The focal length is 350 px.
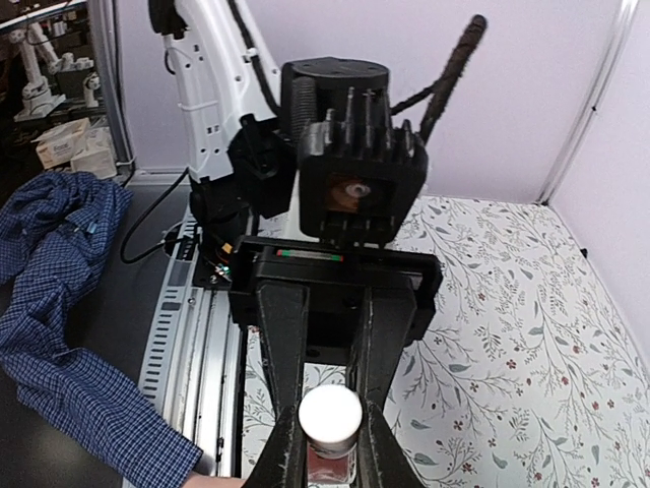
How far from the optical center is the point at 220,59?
25.7 centimetres

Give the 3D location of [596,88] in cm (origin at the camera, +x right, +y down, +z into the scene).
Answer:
(61.3, -34.7, 56.7)

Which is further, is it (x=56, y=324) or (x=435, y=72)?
(x=435, y=72)

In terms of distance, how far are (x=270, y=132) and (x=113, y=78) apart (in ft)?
1.598

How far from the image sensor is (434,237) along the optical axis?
2.045 feet

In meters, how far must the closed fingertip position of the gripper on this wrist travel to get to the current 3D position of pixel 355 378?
0.032

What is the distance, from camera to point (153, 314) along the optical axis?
44.6cm

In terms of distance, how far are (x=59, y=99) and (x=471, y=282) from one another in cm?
134.9

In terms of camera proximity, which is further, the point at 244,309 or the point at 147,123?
the point at 147,123

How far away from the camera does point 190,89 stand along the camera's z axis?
0.355 m

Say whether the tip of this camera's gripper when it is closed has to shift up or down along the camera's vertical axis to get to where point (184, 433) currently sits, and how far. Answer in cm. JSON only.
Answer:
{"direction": "down", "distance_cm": 17.0}

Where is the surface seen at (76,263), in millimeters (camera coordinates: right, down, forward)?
(-361, 31, 411)

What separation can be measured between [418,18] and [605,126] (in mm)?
489

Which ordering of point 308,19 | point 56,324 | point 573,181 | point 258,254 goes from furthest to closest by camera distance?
point 573,181 > point 308,19 > point 56,324 > point 258,254

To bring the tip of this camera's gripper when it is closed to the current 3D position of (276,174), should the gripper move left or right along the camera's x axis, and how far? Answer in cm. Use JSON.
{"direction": "left", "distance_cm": 3.8}

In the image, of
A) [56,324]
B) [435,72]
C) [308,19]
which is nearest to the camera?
[56,324]

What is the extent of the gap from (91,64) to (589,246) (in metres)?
1.457

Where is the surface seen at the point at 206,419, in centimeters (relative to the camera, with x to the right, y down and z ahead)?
(-14.1, 20.9, 35.6)

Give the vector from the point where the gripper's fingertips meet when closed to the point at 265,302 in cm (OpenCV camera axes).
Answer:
(-2.5, -2.9, 4.0)

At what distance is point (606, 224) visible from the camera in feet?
1.950

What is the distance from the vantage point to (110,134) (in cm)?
58.6

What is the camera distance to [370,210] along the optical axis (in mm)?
105

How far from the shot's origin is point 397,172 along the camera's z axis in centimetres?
8.8

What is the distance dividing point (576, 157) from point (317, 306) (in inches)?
33.48

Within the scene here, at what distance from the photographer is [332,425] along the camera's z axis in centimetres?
7.4

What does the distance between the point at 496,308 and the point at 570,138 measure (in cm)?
50.6

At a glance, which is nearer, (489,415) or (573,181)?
(489,415)
